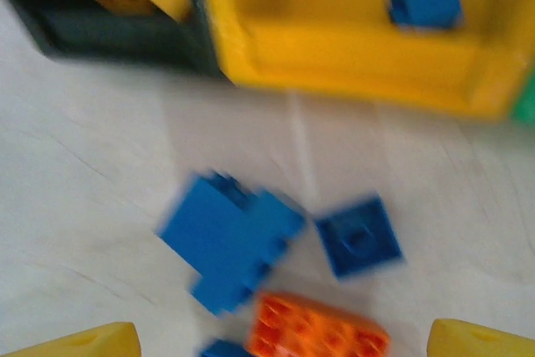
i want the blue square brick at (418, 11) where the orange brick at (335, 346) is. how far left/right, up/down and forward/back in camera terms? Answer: 2.9 centimeters to the left, 14.2 centimeters down, 2.4 centimeters forward.
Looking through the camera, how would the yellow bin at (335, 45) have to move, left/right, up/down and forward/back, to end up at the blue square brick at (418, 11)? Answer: 3.3 centimeters to the right, 1.3 centimeters up, 0.0 centimeters back.
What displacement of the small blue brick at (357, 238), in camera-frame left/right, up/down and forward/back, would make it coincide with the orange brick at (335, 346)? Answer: 1.0 centimeters to the left, 5.0 centimeters down, 0.3 centimeters forward.
